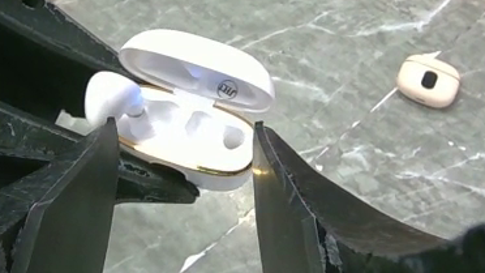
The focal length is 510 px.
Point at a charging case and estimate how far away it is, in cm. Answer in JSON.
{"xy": [205, 82], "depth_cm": 17.1}
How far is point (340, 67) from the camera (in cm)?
51.1
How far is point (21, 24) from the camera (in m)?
0.176
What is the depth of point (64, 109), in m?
0.226
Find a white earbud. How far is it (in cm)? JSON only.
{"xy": [111, 96], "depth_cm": 15.8}
